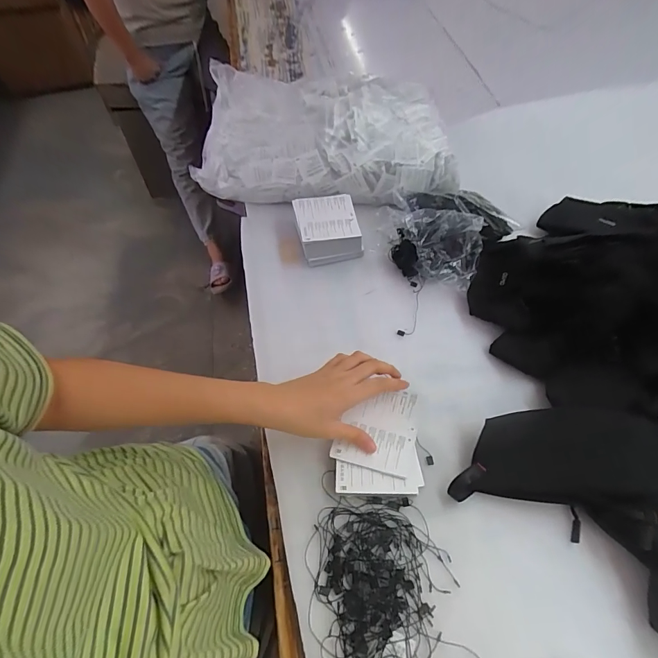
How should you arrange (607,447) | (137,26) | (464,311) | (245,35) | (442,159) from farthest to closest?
(137,26) → (245,35) → (442,159) → (464,311) → (607,447)

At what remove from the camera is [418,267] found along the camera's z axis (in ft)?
1.947

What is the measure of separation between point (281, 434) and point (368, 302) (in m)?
0.240

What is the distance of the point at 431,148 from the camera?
2.171 ft

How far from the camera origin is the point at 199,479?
449mm

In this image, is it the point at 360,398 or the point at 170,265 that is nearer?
the point at 360,398

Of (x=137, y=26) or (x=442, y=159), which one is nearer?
(x=442, y=159)

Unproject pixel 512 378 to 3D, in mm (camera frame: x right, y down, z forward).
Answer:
(247, 68, 517)

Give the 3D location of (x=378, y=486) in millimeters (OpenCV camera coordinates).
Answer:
(55, 173, 423)

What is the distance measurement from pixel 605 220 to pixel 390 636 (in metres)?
0.680

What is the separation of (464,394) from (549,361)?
117 millimetres

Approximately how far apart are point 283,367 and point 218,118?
1.635 ft

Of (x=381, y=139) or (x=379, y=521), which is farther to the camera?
(x=381, y=139)

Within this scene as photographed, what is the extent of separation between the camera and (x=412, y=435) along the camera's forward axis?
0.451m

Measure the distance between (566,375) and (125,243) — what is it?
5.968 feet

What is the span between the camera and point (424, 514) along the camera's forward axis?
419 mm

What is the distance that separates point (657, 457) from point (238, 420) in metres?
0.446

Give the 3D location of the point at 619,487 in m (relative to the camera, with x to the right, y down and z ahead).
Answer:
(0.295, 0.161, 0.378)

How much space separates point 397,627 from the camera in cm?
36.0

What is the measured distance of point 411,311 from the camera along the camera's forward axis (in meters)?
0.574

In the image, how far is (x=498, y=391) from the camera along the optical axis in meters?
0.508

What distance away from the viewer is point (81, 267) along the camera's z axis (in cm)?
179.1

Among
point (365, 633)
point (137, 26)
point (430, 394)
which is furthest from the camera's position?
point (137, 26)
